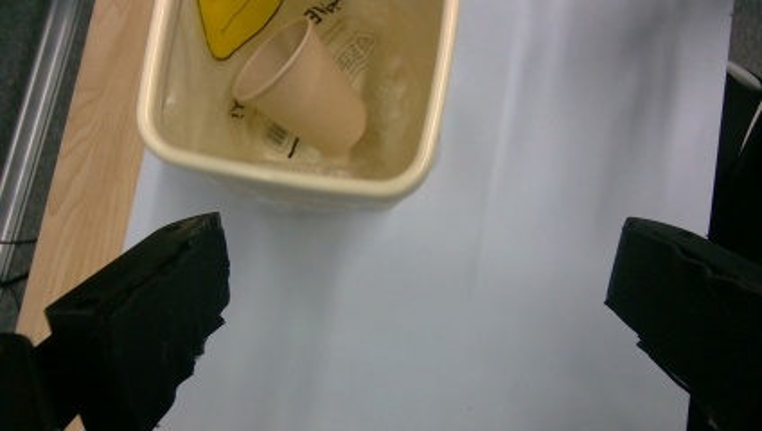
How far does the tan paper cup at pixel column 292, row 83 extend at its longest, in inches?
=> Maybe 3.7 in.
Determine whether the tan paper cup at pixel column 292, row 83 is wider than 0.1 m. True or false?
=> False.
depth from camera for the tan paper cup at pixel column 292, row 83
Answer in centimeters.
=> 25.1 cm from the camera.
